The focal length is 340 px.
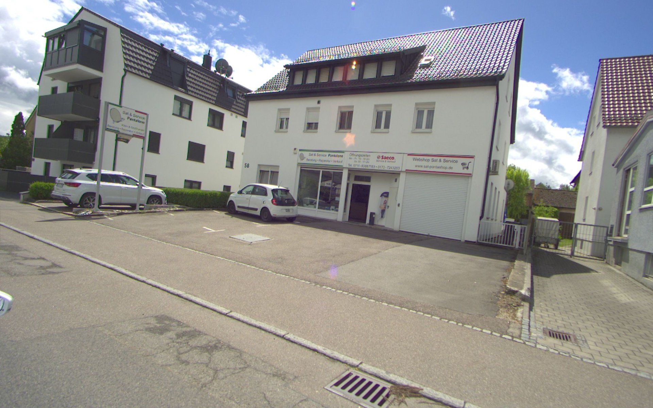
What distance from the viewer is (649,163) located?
1099 cm

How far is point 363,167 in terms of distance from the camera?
17.1 metres

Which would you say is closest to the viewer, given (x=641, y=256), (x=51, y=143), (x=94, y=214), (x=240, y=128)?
(x=641, y=256)

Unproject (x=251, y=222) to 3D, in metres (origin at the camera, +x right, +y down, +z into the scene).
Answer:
(-3.24, 0.37, 14.17)

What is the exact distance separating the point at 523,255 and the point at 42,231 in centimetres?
1493

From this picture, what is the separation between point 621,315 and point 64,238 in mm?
12442

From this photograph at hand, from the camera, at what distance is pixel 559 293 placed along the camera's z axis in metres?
7.72

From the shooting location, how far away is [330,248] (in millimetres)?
9929

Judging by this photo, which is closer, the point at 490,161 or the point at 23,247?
the point at 23,247

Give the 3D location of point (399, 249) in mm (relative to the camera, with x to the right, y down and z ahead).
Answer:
(2292, 1113, 10697)

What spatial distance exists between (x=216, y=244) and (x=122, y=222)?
16.1 ft

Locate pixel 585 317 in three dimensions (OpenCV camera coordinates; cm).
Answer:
(457, 177, 595)

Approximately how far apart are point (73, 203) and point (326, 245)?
10.3 metres

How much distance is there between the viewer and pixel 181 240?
947cm

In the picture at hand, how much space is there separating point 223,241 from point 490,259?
8.01 meters

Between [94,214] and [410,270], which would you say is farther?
[94,214]

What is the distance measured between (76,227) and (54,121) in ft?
70.8

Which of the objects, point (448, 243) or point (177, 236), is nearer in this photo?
point (177, 236)

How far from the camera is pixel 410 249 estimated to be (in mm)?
10943

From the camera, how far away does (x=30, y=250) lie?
685 cm

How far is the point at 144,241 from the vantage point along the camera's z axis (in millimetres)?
8789

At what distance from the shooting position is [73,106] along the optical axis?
2071 centimetres

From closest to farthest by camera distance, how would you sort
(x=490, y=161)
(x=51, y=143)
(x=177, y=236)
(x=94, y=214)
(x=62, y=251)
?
1. (x=62, y=251)
2. (x=177, y=236)
3. (x=94, y=214)
4. (x=490, y=161)
5. (x=51, y=143)
